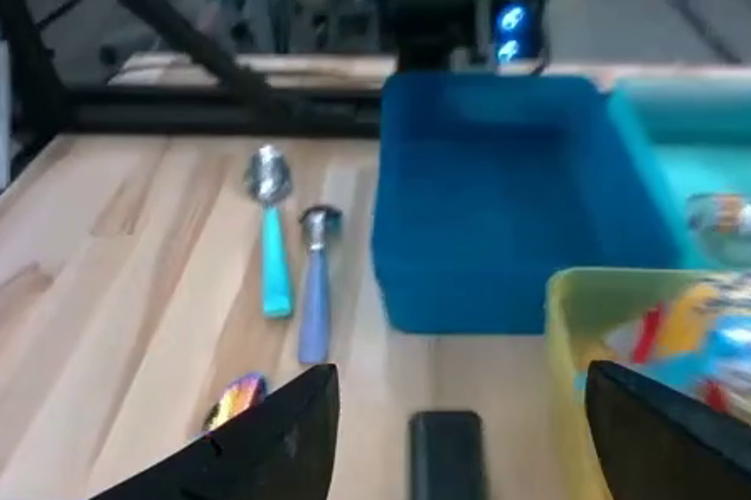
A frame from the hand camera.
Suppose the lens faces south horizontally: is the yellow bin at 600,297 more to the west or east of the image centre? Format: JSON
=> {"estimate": "west"}
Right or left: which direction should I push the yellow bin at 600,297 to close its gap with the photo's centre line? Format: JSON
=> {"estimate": "left"}
